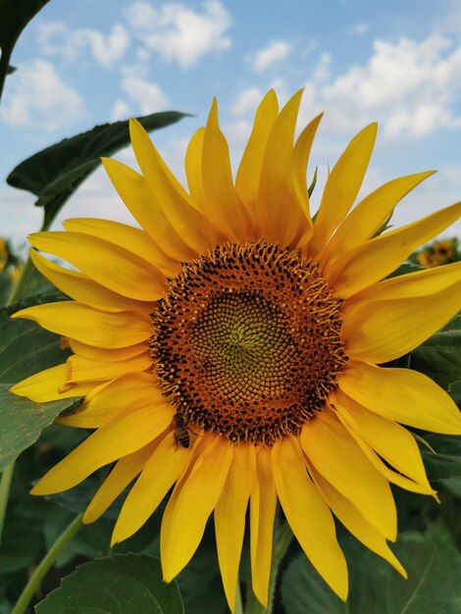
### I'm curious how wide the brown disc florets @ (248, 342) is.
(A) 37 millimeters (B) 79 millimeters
B

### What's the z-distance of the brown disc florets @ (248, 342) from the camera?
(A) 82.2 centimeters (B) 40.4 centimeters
B

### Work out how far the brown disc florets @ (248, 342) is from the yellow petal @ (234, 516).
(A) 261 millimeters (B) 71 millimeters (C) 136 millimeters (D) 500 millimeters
B

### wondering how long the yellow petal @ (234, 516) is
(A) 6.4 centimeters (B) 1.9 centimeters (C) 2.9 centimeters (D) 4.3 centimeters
A

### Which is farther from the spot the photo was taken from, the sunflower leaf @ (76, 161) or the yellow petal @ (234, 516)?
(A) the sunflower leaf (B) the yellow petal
A

